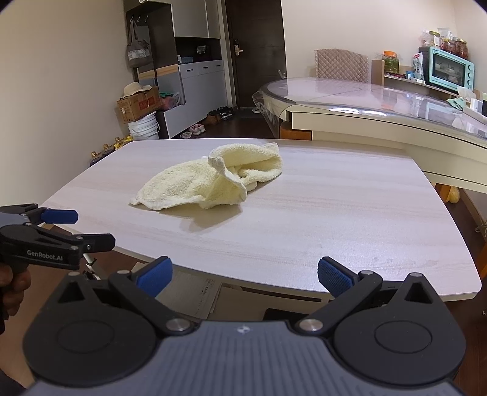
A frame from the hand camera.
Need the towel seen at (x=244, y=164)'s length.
~243 millimeters

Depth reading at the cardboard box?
~1798 millimeters

